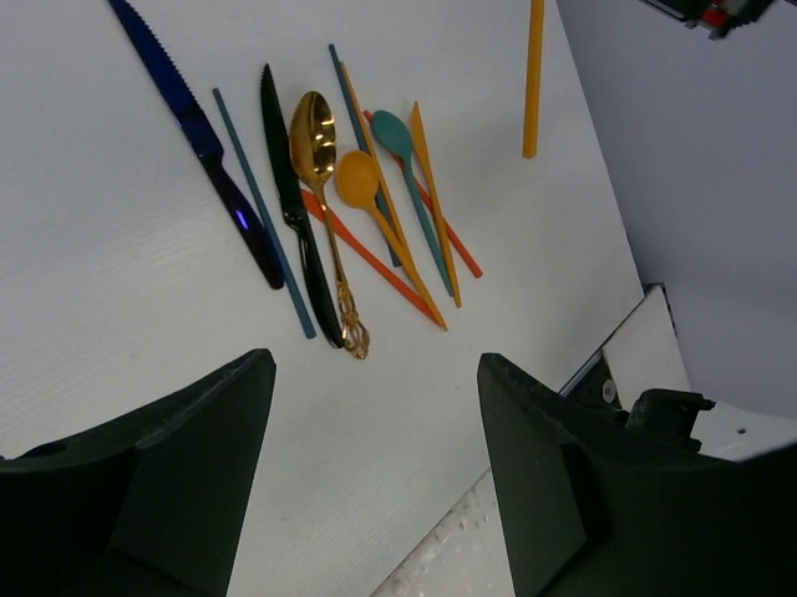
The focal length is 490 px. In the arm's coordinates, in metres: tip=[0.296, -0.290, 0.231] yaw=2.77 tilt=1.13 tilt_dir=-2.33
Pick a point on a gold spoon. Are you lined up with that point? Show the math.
Gold spoon: at (314, 137)
Going straight down, the gripper lands at: (181, 359)
Offset right in the image ≈ 0.073 m
Offset up in the image ≈ 0.158 m
Image right, in the arm's axes = (cos(yaw), sin(yaw)) = (cos(2.77), sin(2.77)) = (-0.932, 0.363)
Image up, in the arm's axes = (-sin(yaw), cos(yaw)) = (-0.363, -0.932)
Move = offset right · image right + offset up · image up = 0.073 · (-0.932, 0.363) + 0.158 · (-0.363, -0.932) = (-0.125, -0.121) m
Goal = tip + move = (0.296, -0.290) + (-0.125, -0.121) = (0.171, -0.411) m
Length of the move = √((-0.125)² + (-0.121)²) = 0.174 m
Lined up (within 0.02 m)? 0.174 ≥ 0.02, so no
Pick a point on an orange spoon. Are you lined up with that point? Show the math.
Orange spoon: at (360, 180)
Going straight down, the gripper lands at: (181, 359)
Offset right in the image ≈ 0.123 m
Offset up in the image ≈ 0.141 m
Image right, in the arm's axes = (cos(yaw), sin(yaw)) = (cos(2.77), sin(2.77)) = (-0.932, 0.363)
Image up, in the arm's axes = (-sin(yaw), cos(yaw)) = (-0.363, -0.932)
Move = offset right · image right + offset up · image up = 0.123 · (-0.932, 0.363) + 0.141 · (-0.363, -0.932) = (-0.166, -0.087) m
Goal = tip + move = (0.296, -0.290) + (-0.166, -0.087) = (0.130, -0.377) m
Length of the move = √((-0.166)² + (-0.087)²) = 0.187 m
Lined up (within 0.02 m)? 0.187 ≥ 0.02, so no
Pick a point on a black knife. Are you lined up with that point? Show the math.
Black knife: at (293, 212)
Going straight down, the gripper lands at: (181, 359)
Offset right in the image ≈ 0.070 m
Offset up in the image ≈ 0.108 m
Image right, in the arm's axes = (cos(yaw), sin(yaw)) = (cos(2.77), sin(2.77)) = (-0.932, 0.363)
Image up, in the arm's axes = (-sin(yaw), cos(yaw)) = (-0.363, -0.932)
Move = offset right · image right + offset up · image up = 0.070 · (-0.932, 0.363) + 0.108 · (-0.363, -0.932) = (-0.104, -0.075) m
Goal = tip + move = (0.296, -0.290) + (-0.104, -0.075) = (0.192, -0.365) m
Length of the move = √((-0.104)² + (-0.075)²) = 0.128 m
Lined up (within 0.02 m)? 0.128 ≥ 0.02, so no
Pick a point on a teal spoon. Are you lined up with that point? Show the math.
Teal spoon: at (392, 132)
Going straight down, the gripper lands at: (181, 359)
Offset right in the image ≈ 0.153 m
Offset up in the image ≈ 0.191 m
Image right, in the arm's axes = (cos(yaw), sin(yaw)) = (cos(2.77), sin(2.77)) = (-0.932, 0.363)
Image up, in the arm's axes = (-sin(yaw), cos(yaw)) = (-0.363, -0.932)
Move = offset right · image right + offset up · image up = 0.153 · (-0.932, 0.363) + 0.191 · (-0.363, -0.932) = (-0.212, -0.122) m
Goal = tip + move = (0.296, -0.290) + (-0.212, -0.122) = (0.084, -0.412) m
Length of the move = √((-0.212)² + (-0.122)²) = 0.245 m
Lined up (within 0.02 m)? 0.245 ≥ 0.02, so no
